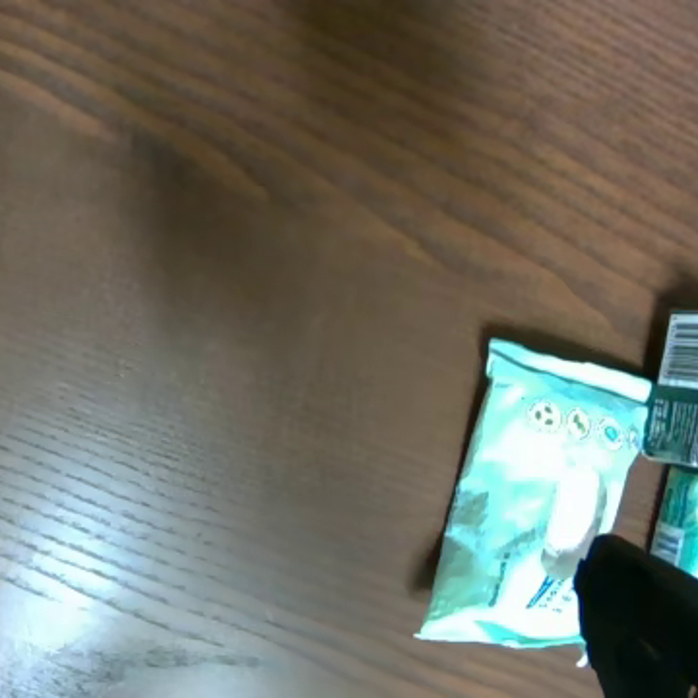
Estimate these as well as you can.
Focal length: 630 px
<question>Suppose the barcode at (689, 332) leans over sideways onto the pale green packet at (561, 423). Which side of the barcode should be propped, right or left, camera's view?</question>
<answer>left</answer>
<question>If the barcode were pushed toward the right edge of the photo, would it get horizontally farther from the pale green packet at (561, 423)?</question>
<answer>yes</answer>
